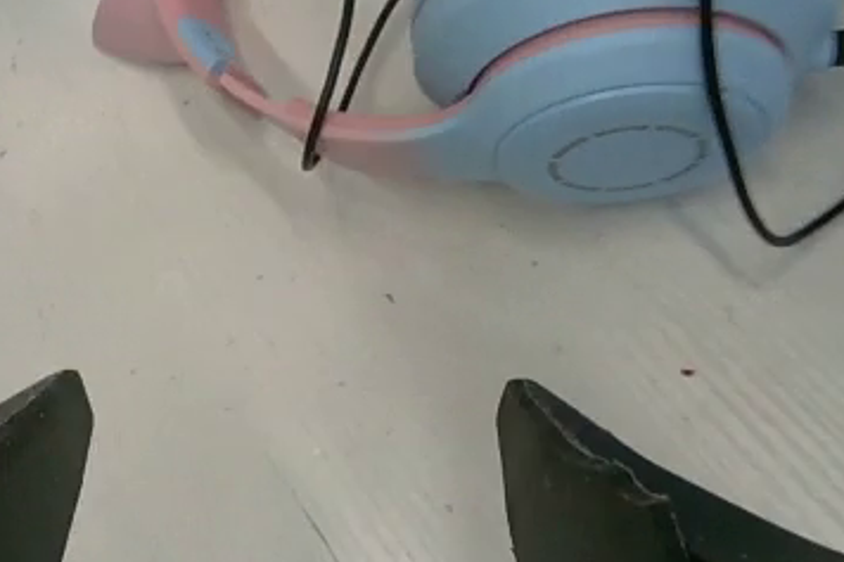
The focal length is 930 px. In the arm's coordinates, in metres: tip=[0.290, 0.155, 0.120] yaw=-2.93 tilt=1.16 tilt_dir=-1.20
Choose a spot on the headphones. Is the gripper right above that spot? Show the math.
Headphones: at (622, 29)
Spot straight below the gripper: (443, 453)
Offset right in the picture ~ 0.054 m
Offset up in the picture ~ 0.071 m
Picture right, in the arm's axes = (cos(yaw), sin(yaw)) = (cos(-2.93), sin(-2.93)) = (-0.978, -0.210)
Picture up, in the arm's axes = (-sin(yaw), cos(yaw)) = (0.210, -0.978)
Move = offset right * picture right + offset up * picture up = 0.054 * (-0.978, -0.210) + 0.071 * (0.210, -0.978) = (-0.038, -0.081) m
Goal = tip + move = (0.290, 0.155) + (-0.038, -0.081) = (0.252, 0.074) m
Distance to move = sqrt((-0.038)**2 + (-0.081)**2) = 0.089 m
Lined up (within 0.02 m)? 0.089 >= 0.02, so no
